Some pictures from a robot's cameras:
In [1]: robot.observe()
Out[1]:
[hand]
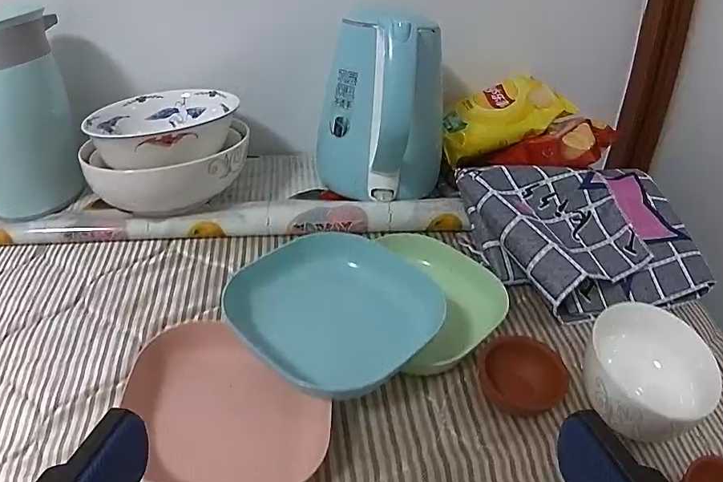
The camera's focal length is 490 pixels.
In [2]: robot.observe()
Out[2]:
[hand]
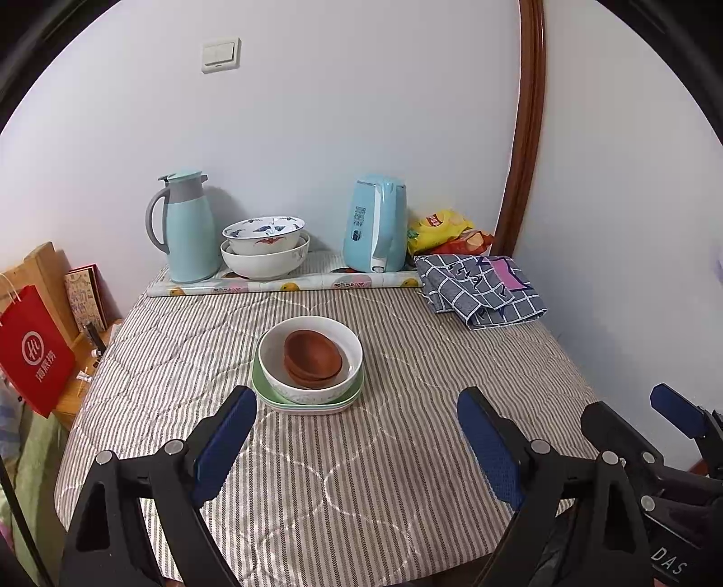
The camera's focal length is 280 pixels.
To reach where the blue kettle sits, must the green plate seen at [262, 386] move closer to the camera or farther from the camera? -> farther
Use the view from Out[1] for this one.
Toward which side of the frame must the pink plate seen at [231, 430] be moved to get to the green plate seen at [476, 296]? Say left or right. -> right
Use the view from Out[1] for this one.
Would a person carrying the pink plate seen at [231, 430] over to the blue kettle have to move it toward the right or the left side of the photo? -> right
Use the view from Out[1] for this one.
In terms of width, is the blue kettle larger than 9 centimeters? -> yes
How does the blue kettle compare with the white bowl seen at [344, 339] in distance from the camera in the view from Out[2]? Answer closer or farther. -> farther
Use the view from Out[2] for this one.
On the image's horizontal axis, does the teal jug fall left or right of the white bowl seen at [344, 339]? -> left
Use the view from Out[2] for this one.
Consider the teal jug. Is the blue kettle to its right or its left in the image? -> right
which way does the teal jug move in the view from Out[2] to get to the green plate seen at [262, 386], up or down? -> down
